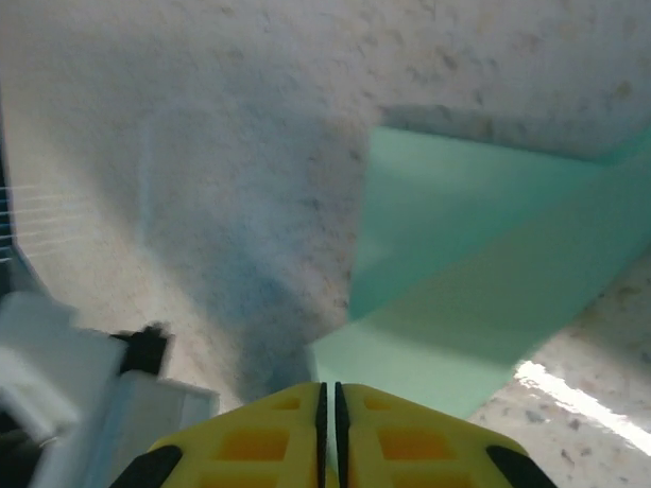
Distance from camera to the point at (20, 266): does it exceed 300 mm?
Yes.
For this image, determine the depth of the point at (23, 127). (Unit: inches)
17.2 in.
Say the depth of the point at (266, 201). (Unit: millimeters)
176 mm.
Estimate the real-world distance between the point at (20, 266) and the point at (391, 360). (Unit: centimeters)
62.8 cm.
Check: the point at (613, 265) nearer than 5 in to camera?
Yes.
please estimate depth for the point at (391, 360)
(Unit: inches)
5.7 in.
